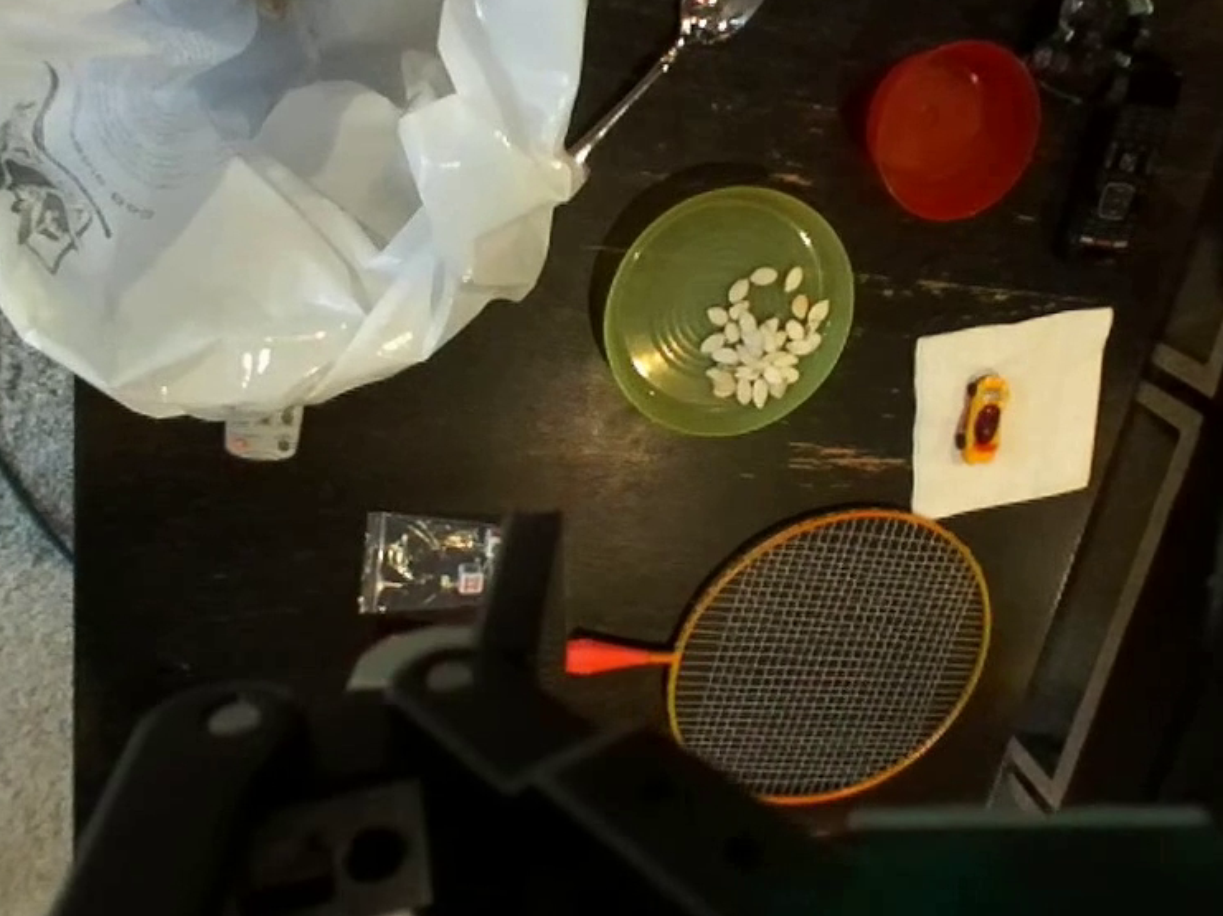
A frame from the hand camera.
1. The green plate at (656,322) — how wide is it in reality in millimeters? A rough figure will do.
roughly 184 mm
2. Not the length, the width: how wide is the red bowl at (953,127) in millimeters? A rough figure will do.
118 mm or so.
